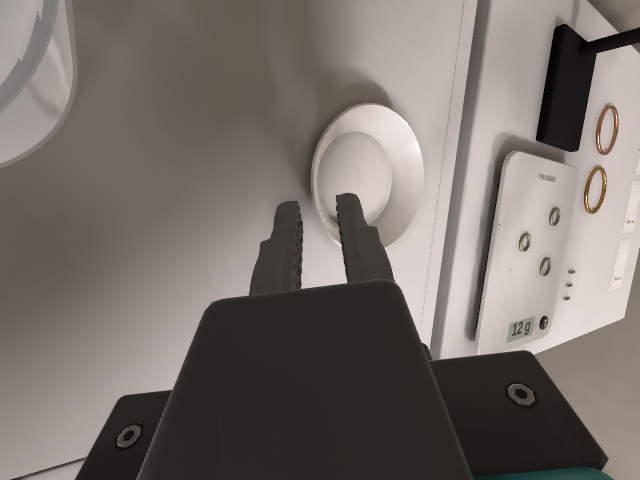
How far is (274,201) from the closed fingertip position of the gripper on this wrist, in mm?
50

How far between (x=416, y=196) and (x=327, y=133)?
9.2 cm

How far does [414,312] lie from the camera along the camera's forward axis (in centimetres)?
30.1

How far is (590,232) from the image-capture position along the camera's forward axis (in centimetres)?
49.8

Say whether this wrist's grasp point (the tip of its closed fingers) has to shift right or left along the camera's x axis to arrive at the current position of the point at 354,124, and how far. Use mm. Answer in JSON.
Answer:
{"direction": "right", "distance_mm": 24}

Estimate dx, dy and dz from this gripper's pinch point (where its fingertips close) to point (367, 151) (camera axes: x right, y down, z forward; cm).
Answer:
(3.5, -5.0, 6.8)

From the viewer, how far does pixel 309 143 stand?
21.4cm

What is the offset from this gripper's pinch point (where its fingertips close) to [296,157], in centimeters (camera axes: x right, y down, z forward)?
(-1.5, -3.9, 4.3)

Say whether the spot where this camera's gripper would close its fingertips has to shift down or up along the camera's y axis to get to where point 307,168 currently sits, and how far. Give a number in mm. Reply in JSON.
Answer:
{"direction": "up", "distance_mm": 33}

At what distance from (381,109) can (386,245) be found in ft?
0.305

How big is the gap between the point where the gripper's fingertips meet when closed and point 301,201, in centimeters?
5.3

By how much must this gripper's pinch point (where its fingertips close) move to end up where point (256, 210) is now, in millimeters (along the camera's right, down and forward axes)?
(-39, -4, 34)

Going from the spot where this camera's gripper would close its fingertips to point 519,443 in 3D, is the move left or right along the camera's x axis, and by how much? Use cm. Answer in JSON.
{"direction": "right", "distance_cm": 3.0}

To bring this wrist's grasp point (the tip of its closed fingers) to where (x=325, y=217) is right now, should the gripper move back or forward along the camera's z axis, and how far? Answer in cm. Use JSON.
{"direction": "forward", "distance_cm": 4.9}

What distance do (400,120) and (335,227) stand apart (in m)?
0.087

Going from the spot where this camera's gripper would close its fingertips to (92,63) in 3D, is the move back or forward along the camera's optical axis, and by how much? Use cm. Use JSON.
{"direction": "back", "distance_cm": 2.0}

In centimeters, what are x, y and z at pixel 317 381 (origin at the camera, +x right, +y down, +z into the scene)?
(0.0, 1.6, 3.6)

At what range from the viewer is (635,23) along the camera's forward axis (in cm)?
44.9

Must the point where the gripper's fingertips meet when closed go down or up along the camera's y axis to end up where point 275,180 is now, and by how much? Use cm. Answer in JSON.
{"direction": "up", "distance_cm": 2.3}

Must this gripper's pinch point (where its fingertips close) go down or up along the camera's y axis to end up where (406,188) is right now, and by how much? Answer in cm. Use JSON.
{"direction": "up", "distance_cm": 2.5}
